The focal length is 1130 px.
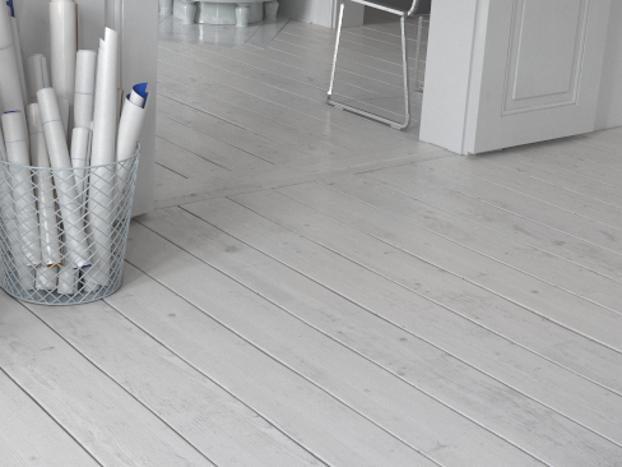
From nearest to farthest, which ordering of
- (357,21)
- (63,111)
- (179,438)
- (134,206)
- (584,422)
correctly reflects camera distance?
(179,438)
(584,422)
(63,111)
(134,206)
(357,21)

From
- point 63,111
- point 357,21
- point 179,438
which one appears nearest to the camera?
point 179,438

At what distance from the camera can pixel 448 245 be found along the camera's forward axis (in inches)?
126

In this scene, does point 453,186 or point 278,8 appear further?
point 278,8

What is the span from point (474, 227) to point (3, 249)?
1357 millimetres

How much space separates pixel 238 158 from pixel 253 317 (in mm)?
1294

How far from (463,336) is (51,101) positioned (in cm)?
111

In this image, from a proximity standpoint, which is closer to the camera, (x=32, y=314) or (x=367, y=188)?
(x=32, y=314)

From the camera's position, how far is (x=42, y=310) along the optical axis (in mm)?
2618

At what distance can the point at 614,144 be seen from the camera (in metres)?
4.34

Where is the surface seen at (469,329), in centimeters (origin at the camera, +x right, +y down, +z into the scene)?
(37, 22, 268)

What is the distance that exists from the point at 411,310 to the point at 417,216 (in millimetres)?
708

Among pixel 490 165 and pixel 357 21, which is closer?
pixel 490 165

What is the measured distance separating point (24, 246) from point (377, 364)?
85 cm

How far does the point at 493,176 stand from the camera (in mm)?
3850

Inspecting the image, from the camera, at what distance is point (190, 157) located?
3850mm

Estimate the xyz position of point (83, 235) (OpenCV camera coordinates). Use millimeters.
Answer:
(-534, 4, 2637)

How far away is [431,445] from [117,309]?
0.86m

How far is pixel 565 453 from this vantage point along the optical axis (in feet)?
7.16

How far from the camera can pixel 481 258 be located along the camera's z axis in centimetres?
312

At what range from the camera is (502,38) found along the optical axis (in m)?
3.93

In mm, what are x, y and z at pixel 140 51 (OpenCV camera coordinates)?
(-463, -494, 3034)

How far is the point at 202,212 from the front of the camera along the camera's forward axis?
3326 mm
